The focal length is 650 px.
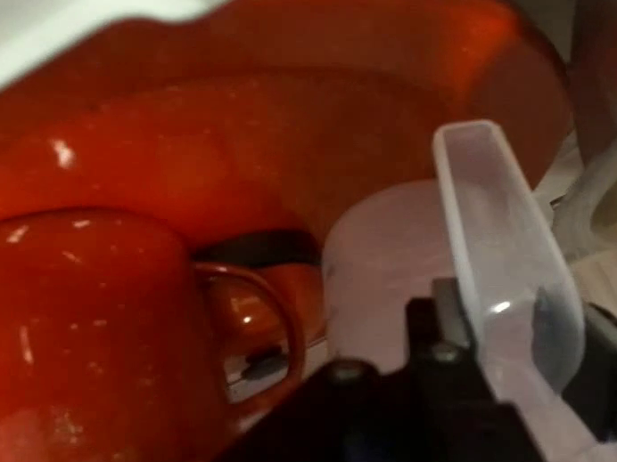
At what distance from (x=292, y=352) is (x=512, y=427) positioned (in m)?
0.141

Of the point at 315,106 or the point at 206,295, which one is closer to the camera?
the point at 315,106

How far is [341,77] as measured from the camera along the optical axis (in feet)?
0.524

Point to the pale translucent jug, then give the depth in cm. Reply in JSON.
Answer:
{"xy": [493, 210], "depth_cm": 16.2}

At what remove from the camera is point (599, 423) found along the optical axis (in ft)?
0.435

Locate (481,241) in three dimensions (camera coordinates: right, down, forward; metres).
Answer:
(0.042, 0.003, 0.156)

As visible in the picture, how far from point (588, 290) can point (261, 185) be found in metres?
0.202

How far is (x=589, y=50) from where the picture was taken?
165 mm

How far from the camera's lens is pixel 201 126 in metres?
0.181

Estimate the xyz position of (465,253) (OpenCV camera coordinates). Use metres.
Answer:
(0.038, 0.005, 0.155)

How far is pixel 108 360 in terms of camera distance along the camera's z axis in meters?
0.176

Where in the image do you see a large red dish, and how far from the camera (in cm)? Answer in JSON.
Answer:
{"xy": [203, 129], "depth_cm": 18.2}

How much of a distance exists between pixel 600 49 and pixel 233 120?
96 mm

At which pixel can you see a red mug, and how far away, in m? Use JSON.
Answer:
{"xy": [61, 352], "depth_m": 0.175}

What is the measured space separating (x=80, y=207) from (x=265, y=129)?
2.32 inches

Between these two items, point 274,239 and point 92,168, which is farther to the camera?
point 274,239

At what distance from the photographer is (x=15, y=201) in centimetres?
18.8

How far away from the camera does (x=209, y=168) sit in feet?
0.653

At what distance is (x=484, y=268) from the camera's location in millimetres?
151

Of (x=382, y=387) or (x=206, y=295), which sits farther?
(x=206, y=295)
